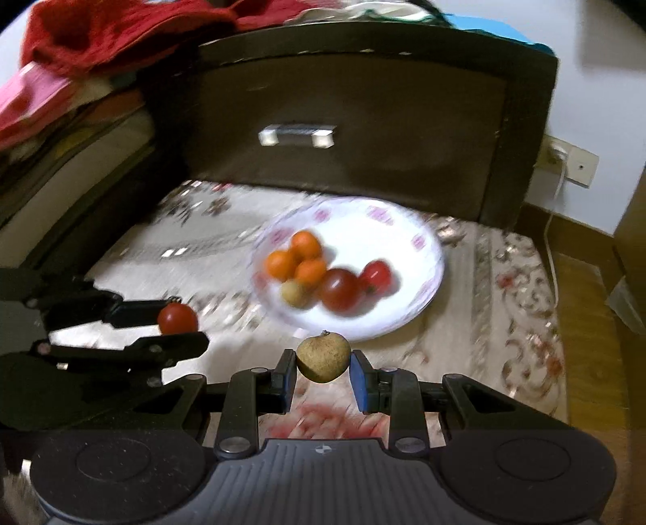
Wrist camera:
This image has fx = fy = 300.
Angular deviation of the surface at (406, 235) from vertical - 47°
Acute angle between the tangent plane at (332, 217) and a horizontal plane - 38°
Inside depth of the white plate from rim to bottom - 0.028 meters
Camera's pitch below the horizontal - 46°
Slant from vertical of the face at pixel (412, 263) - 57°
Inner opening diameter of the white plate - 0.165 meters
